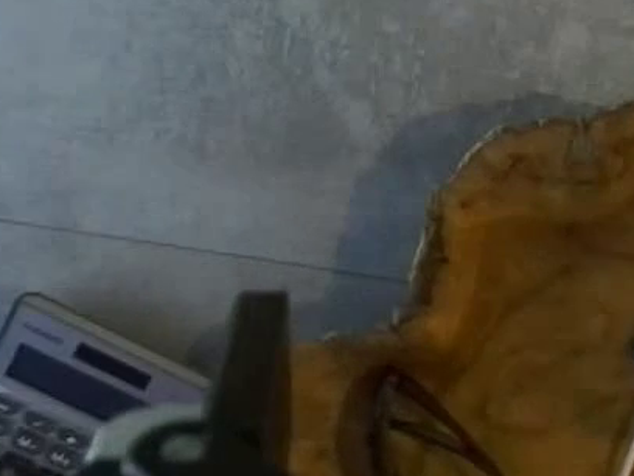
- Give me the depth of the spot at <522, 416>.
- about 53.6 centimeters
- What depth does the camera see the spot at <535, 378> at?
- about 53.1 centimeters
- Is the spot at <530, 413> less than 98 centimeters out from the lens? (yes/no)
- yes
- Is the spot at <533, 133> set back farther from the camera than the spot at <216, 338>? (yes/no)
- no
